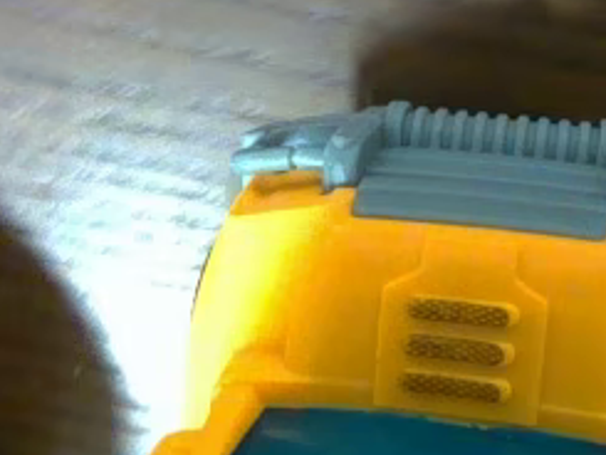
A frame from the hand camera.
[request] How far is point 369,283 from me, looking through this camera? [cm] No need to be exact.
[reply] 7
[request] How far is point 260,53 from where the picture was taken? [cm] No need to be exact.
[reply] 11
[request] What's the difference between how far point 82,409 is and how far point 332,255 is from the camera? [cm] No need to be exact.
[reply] 6
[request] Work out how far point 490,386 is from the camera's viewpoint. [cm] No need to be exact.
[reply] 7
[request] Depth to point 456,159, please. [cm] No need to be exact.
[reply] 8
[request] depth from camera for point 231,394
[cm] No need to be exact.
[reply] 7
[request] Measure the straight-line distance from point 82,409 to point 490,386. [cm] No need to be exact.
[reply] 8
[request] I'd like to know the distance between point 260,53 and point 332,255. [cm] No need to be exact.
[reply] 4
